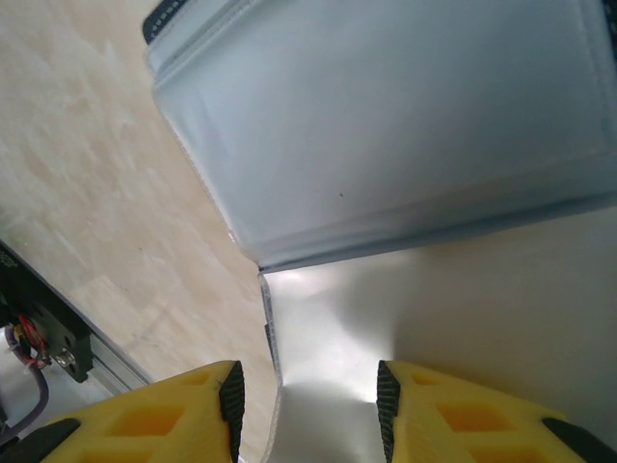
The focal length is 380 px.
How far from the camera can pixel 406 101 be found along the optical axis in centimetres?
7.2

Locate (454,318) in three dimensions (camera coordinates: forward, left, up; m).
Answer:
(0.084, -0.032, -0.019)

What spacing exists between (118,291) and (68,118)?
0.304 feet

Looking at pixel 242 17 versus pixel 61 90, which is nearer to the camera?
pixel 242 17

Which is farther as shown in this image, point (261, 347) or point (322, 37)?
point (261, 347)

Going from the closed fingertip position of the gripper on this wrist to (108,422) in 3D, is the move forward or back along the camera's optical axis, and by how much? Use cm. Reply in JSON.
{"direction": "back", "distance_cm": 3.1}

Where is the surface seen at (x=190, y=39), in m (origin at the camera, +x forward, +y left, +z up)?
(0.094, 0.030, 0.049)

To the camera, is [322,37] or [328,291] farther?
[328,291]

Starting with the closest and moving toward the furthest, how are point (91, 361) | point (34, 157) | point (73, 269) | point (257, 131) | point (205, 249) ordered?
point (257, 131)
point (205, 249)
point (34, 157)
point (73, 269)
point (91, 361)

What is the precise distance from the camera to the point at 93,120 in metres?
0.152

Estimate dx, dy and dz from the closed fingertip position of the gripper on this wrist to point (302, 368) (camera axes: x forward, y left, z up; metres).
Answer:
(0.021, 0.003, -0.005)

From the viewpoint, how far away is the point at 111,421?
63 mm

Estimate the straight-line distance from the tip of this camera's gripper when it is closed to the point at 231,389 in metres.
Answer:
0.021

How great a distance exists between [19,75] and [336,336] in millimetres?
180

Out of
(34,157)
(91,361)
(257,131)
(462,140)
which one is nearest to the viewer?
(462,140)

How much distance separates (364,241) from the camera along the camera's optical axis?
91 mm

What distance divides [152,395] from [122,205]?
11.8 cm

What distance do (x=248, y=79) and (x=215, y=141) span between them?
20mm

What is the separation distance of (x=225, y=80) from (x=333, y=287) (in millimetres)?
59

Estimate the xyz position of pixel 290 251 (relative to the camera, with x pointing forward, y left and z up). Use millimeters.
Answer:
(106, 5, -4)

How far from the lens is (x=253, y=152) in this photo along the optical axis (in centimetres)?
9.7

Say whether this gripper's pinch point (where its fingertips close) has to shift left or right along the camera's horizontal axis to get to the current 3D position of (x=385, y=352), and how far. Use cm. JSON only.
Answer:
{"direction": "right", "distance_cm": 1.9}

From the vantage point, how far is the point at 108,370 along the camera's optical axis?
27.1 centimetres

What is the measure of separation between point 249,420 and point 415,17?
18.3 centimetres

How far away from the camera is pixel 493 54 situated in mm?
63

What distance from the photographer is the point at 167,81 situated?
0.337 ft

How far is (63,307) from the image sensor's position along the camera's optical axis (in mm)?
259
